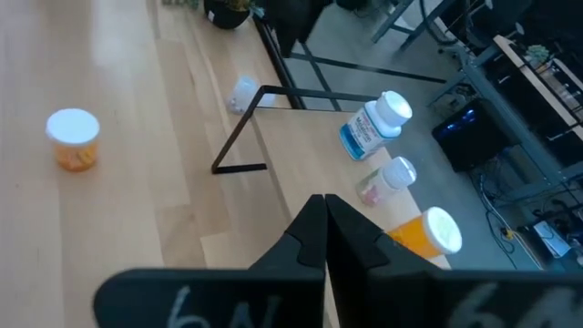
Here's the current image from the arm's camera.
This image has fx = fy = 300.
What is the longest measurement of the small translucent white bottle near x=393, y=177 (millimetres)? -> 67 mm, roughly.
